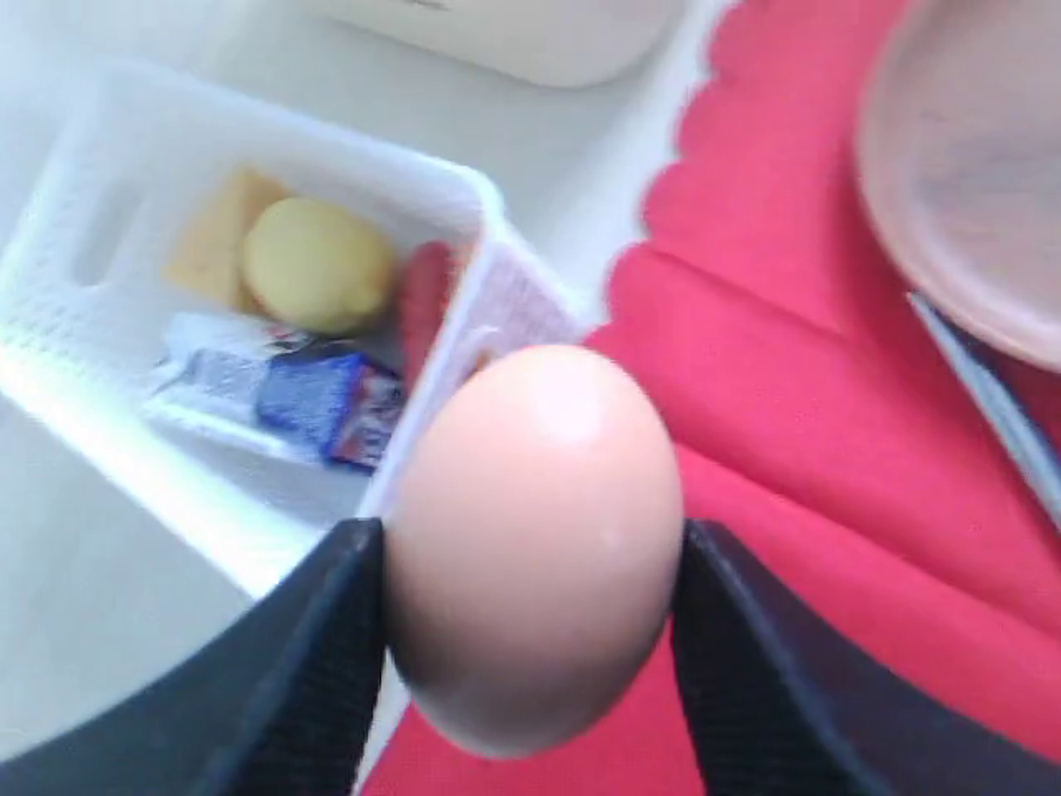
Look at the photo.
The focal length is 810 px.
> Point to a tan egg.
(534, 541)
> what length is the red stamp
This photo doesn't show any red stamp.
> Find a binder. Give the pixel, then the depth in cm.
I can't tell, because I don't see any binder.
